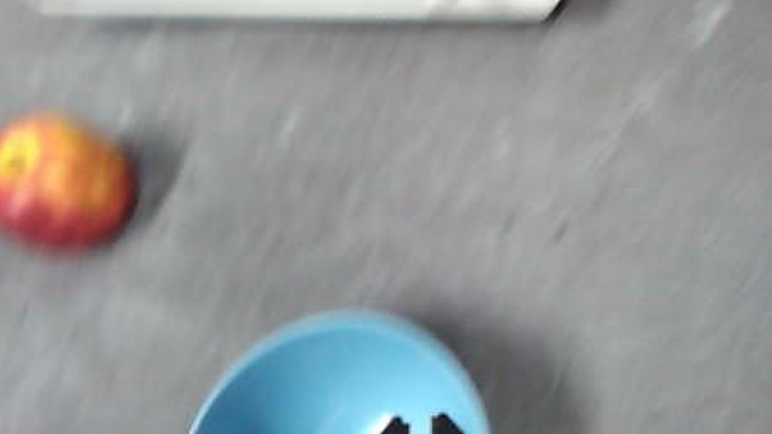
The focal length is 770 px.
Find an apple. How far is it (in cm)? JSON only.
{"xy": [52, 183], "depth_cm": 38.6}
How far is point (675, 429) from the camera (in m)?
0.28
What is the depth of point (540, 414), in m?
0.30
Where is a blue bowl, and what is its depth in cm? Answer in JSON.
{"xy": [306, 400], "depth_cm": 31.9}
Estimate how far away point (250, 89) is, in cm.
44.6
